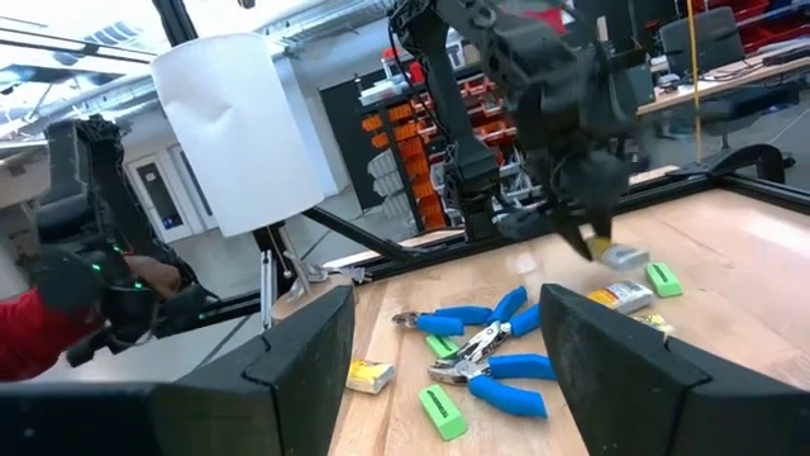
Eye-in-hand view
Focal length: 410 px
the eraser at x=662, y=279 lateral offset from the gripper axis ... 10.1 inches right
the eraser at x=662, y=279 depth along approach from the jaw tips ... 11.2 inches
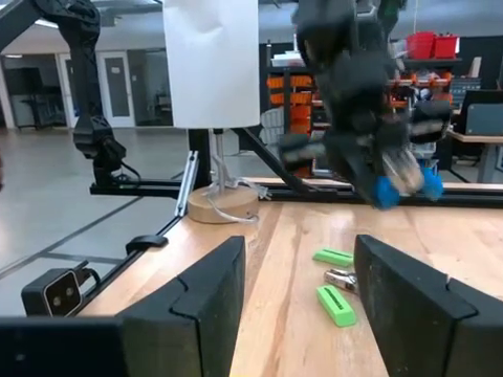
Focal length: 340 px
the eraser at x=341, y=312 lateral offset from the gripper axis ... 2.6 inches right
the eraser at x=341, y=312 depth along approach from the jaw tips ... 7.5 inches
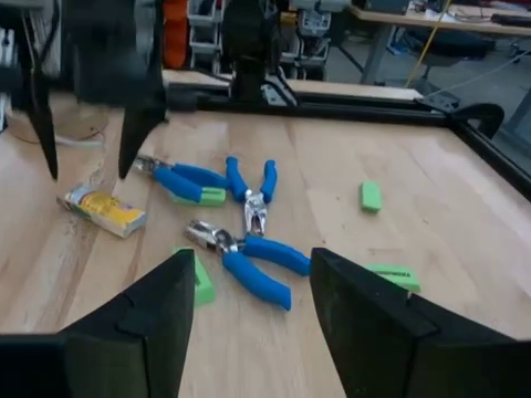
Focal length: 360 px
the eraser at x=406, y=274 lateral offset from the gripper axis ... 6.6 inches right
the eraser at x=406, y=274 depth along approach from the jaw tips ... 7.7 inches
